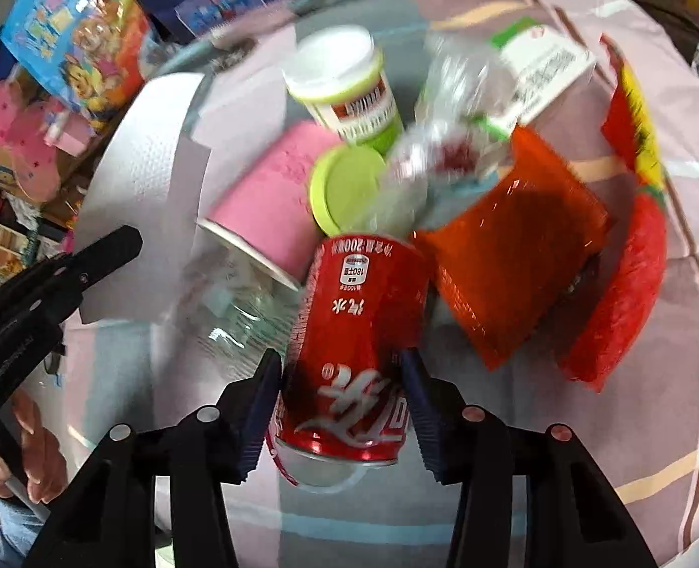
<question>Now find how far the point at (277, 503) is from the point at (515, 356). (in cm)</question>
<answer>Roughly 17.0 cm</answer>
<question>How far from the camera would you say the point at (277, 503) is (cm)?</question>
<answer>Roughly 15.9 cm</answer>
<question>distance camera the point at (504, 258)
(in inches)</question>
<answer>Roughly 4.7 in</answer>
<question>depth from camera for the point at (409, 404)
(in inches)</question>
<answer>Roughly 3.9 in</answer>
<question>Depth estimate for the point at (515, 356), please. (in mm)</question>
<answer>Roughly 141 mm</answer>
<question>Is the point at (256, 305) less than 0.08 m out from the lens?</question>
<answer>No</answer>
